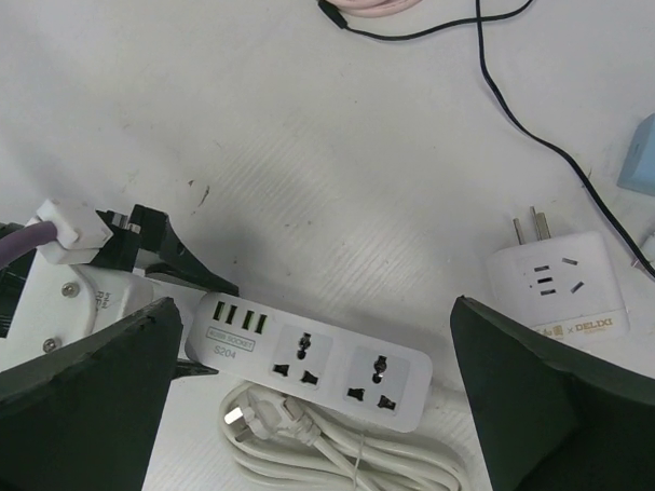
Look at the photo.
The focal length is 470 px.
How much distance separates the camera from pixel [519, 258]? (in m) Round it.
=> 0.25 m
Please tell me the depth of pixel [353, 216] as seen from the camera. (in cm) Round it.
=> 33 cm
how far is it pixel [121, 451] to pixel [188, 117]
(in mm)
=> 303 mm
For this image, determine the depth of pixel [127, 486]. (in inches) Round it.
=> 4 in
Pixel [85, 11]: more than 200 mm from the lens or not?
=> Yes
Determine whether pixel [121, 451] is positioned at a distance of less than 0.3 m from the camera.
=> Yes
